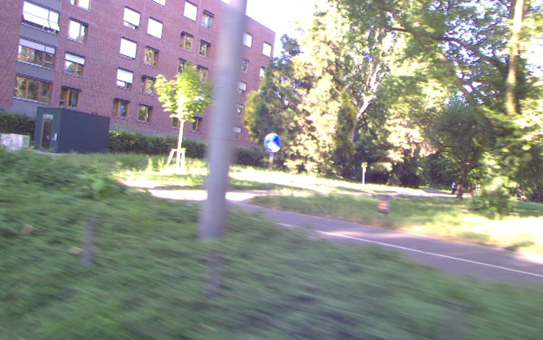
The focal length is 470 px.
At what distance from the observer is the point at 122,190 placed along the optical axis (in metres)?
8.15

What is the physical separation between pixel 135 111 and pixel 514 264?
46.5m

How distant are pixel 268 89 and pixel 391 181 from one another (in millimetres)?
15038

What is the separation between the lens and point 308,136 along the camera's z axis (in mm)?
39530

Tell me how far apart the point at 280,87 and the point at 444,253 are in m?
32.0

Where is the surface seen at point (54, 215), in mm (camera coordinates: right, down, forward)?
(-2502, 502, 5480)

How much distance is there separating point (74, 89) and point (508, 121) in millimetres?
37588

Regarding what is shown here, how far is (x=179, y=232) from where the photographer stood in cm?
538

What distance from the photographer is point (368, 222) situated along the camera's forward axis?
12.6 meters

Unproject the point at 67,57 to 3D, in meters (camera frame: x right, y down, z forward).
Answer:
(-18.67, -9.87, 43.58)

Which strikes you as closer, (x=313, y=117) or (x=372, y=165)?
(x=313, y=117)

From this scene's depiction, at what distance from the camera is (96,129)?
32.8 m

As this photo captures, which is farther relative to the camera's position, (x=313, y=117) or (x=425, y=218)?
(x=313, y=117)

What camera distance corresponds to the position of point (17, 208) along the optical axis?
203 inches

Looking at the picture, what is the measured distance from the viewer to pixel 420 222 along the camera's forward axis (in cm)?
1260

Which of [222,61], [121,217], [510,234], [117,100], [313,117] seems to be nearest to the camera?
[222,61]

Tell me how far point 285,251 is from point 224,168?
1316mm

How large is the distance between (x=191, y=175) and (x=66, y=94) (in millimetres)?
28892

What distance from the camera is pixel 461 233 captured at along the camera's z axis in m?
11.8

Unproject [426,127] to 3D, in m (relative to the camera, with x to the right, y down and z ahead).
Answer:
(12.84, -3.36, 38.39)

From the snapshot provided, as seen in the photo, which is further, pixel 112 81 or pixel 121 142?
pixel 112 81

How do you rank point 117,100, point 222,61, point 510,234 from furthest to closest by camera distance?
point 117,100
point 510,234
point 222,61

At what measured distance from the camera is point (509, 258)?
9670 mm
